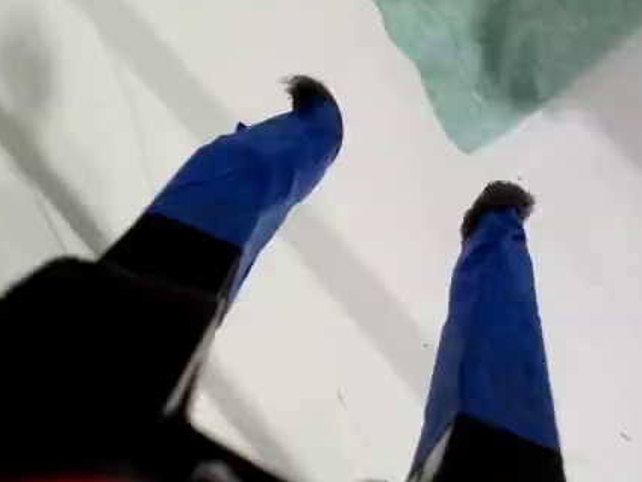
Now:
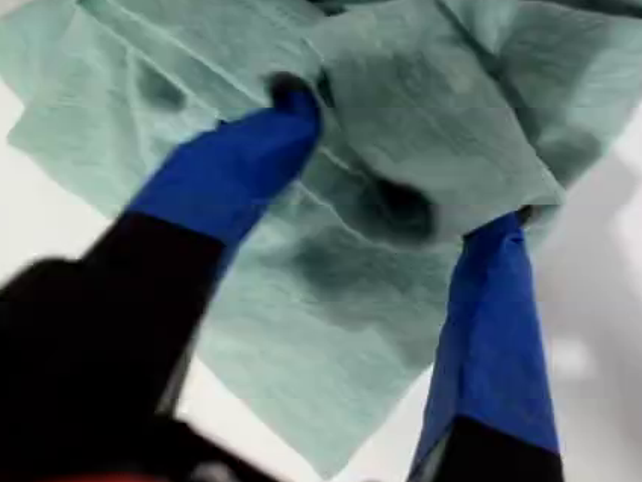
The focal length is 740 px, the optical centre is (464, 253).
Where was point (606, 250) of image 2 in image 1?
out of view
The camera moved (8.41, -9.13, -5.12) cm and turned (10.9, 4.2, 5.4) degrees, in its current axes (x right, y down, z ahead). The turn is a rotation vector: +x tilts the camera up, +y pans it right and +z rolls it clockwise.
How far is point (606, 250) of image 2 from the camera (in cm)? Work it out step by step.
In image 1: out of view, so can't triangulate
Depth by eye ≈ 18.8 cm
